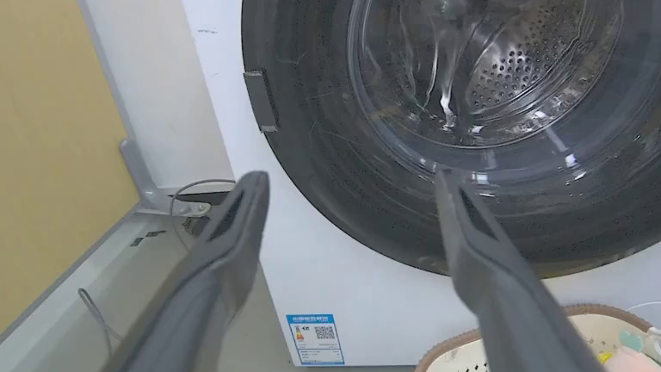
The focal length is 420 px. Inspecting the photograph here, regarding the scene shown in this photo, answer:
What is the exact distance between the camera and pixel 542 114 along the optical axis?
17.44 inches

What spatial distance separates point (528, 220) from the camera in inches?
17.18

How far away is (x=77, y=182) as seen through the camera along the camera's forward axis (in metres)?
0.97

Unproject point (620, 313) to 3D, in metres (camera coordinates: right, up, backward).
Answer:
(0.351, -0.156, -0.492)

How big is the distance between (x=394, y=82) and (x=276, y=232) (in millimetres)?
233

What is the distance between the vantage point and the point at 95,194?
3.350 ft

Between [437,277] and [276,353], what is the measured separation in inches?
13.81

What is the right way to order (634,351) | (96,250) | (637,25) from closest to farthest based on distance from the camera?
(637,25) → (634,351) → (96,250)

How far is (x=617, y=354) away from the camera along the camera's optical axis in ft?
1.48

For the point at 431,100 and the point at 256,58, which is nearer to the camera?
the point at 256,58

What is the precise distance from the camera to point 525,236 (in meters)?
0.44

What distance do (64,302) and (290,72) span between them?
846 mm

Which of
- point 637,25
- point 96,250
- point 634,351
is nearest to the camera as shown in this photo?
point 637,25

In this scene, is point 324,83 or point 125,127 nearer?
point 324,83

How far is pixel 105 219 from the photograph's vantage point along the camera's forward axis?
41.52 inches

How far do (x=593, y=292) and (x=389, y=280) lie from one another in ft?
0.83

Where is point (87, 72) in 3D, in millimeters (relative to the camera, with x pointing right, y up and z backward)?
(-556, 260, -981)

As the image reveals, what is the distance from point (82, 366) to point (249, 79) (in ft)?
2.30

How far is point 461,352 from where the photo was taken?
51.2cm

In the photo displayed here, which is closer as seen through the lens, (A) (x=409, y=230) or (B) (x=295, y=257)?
(A) (x=409, y=230)

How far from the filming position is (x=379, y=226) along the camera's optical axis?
46.6 centimetres

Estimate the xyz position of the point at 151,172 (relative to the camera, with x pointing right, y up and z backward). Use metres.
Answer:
(-0.496, 0.039, -1.204)

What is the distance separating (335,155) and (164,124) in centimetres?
81.8
